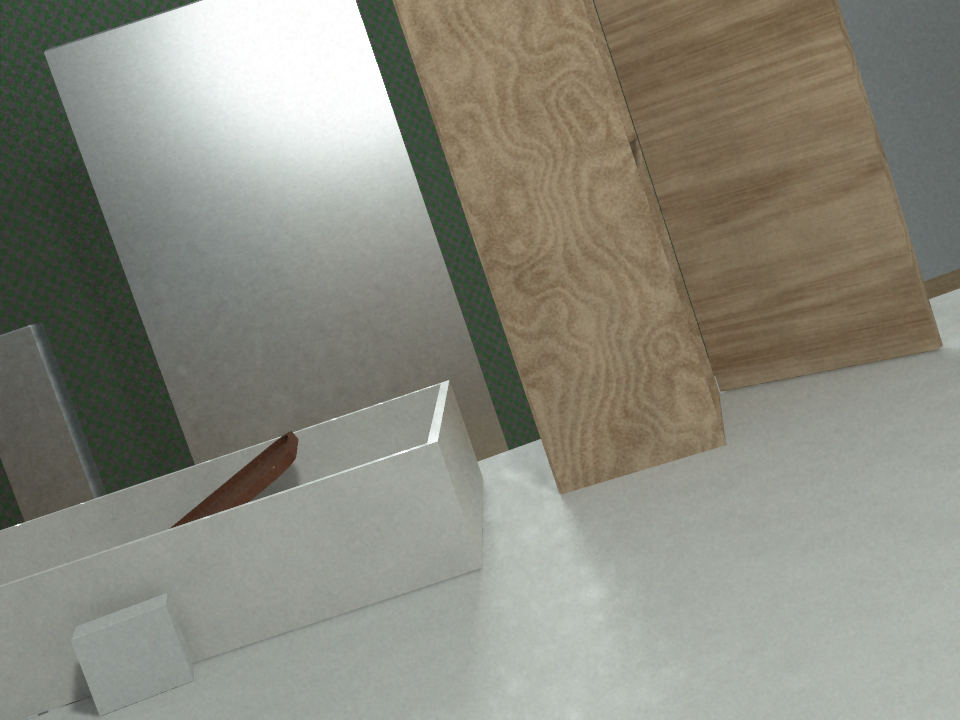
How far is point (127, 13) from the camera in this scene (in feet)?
15.825

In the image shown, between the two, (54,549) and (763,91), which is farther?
(54,549)

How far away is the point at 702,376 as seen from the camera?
1519 millimetres

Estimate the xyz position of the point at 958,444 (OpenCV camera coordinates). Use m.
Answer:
(0.387, 0.068, 1.251)

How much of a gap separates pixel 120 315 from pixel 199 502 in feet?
9.938

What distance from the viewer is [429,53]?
59.13 inches

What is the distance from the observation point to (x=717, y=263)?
1.749 meters

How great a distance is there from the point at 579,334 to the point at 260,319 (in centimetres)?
204.7

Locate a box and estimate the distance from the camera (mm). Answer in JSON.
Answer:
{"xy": [133, 654], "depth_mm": 1313}

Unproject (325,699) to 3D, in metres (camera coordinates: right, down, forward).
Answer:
(-0.115, 0.252, 1.147)

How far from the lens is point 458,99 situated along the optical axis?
59.28 inches

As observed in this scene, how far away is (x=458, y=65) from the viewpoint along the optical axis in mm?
1500

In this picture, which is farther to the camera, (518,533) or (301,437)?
(301,437)

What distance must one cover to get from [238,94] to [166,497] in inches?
72.77

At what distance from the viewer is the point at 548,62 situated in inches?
58.62

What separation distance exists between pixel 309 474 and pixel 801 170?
641 millimetres

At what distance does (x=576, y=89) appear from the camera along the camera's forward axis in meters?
1.490

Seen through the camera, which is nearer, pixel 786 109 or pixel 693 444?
pixel 693 444
